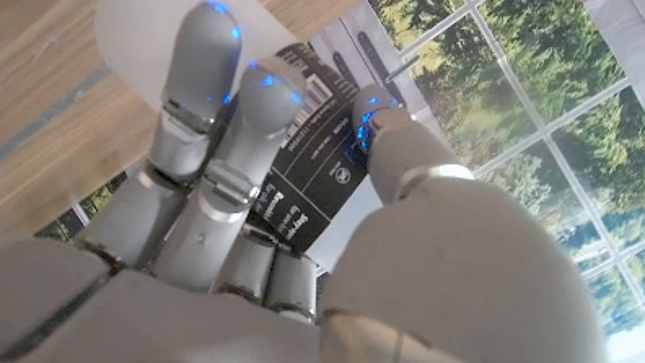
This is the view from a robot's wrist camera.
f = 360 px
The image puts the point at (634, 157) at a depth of 52.9 cm.
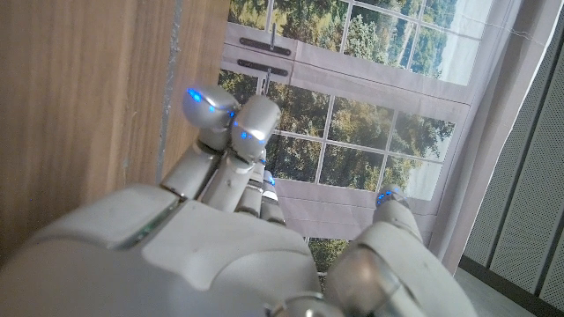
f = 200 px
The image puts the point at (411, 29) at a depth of 52.9 cm.
